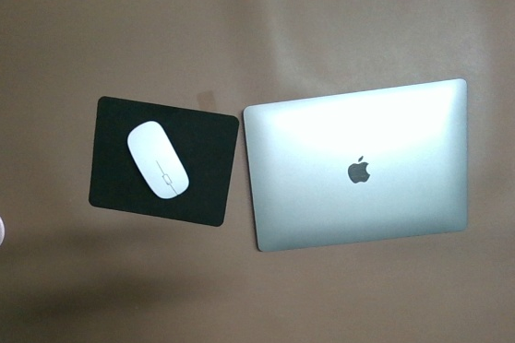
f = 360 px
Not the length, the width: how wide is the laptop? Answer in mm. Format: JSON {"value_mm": 211}
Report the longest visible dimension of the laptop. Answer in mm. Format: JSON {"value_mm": 303}
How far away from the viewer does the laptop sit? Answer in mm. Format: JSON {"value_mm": 504}
